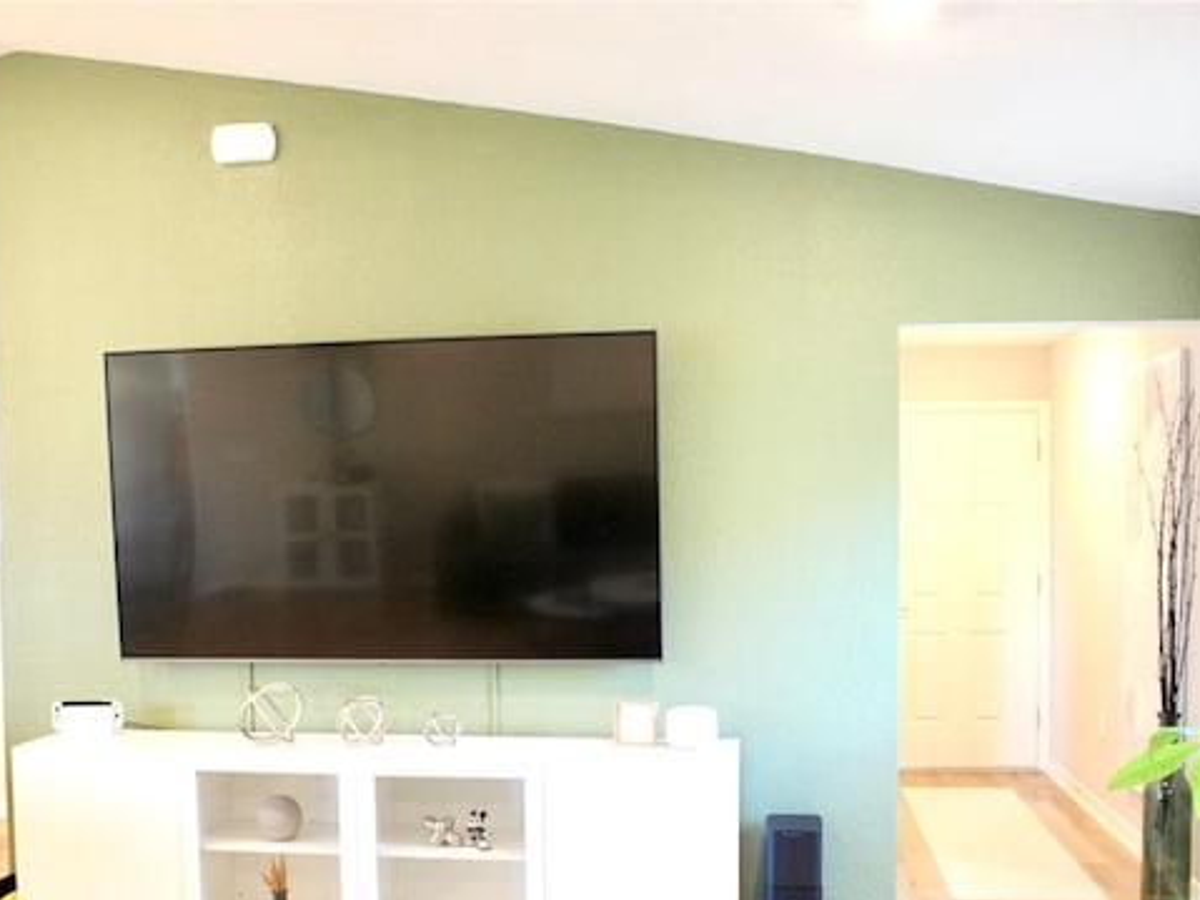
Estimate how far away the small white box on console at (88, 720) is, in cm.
365.4
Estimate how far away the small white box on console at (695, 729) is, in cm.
334.8
